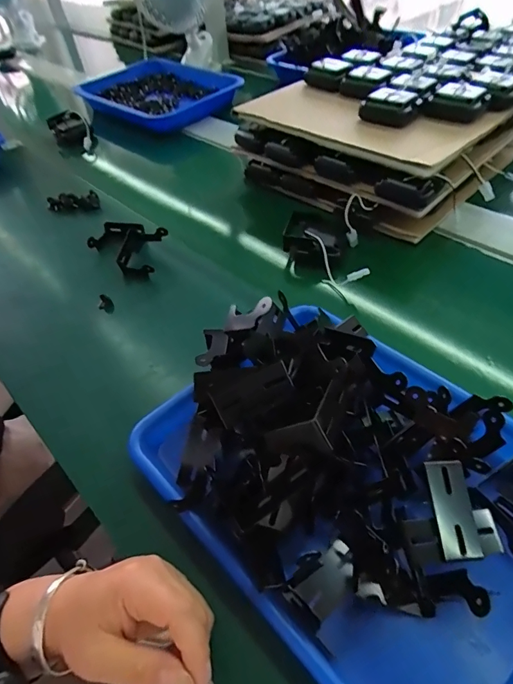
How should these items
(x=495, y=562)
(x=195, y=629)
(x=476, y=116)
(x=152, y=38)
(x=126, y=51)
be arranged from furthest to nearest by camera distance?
1. (x=126, y=51)
2. (x=152, y=38)
3. (x=476, y=116)
4. (x=495, y=562)
5. (x=195, y=629)

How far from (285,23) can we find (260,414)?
1225mm

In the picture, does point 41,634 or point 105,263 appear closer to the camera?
point 41,634

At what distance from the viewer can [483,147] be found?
24.58 inches

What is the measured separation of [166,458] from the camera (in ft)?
1.297

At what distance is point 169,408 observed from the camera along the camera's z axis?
0.391 metres

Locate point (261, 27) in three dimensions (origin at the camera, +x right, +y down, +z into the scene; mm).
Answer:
(14, -881, 1183)

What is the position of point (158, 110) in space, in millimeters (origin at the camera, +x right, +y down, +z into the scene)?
(-221, -522, 951)

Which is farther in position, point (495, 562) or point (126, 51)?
point (126, 51)

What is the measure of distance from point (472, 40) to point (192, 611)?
3.624ft

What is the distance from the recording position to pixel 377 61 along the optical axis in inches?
28.76

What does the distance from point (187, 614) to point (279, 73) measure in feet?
3.763

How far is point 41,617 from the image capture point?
0.927 ft

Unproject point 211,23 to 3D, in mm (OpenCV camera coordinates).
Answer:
(-114, -816, 1082)

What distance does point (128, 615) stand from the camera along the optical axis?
0.251m

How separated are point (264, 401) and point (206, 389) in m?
0.051

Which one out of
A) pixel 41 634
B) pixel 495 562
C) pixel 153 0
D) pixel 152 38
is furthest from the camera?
pixel 152 38

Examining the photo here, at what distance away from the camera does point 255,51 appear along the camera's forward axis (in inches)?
46.07

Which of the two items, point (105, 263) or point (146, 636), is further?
point (105, 263)

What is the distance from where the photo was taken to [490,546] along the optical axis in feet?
0.869

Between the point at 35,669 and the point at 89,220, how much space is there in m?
0.577

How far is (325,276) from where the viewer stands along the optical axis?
0.572 meters

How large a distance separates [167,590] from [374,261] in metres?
0.507
